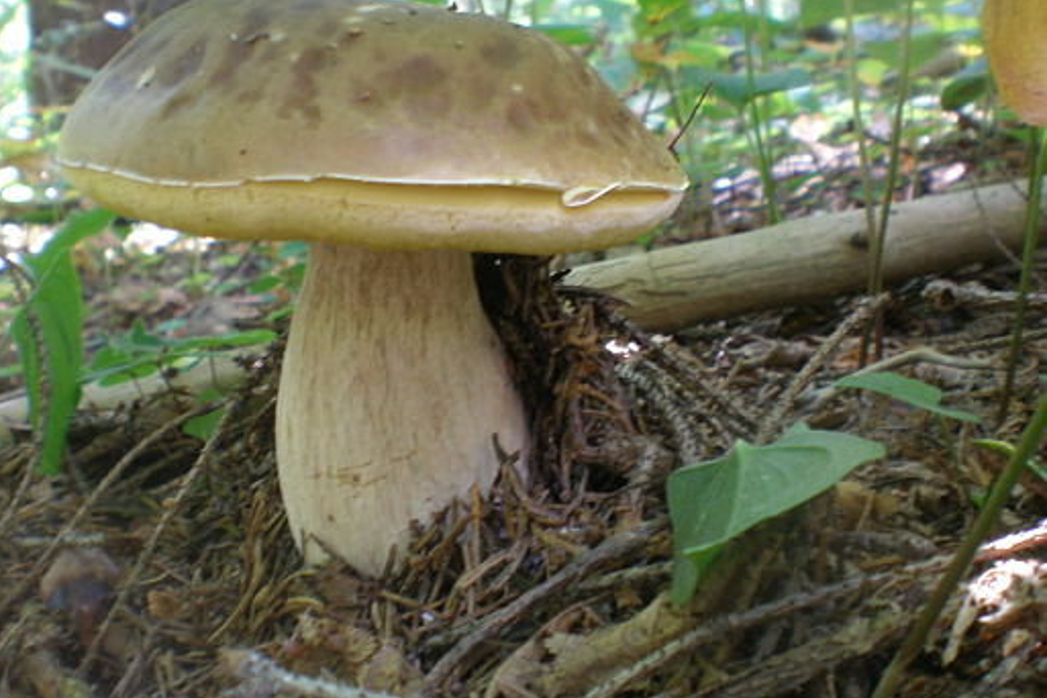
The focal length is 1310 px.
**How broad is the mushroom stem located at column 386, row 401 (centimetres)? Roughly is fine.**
6

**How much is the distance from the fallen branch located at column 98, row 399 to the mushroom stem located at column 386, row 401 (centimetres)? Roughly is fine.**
14

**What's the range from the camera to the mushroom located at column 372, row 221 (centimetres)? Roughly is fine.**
25

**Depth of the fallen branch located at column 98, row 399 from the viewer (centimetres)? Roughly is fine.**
40

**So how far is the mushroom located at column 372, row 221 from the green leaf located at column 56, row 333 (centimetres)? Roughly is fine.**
11

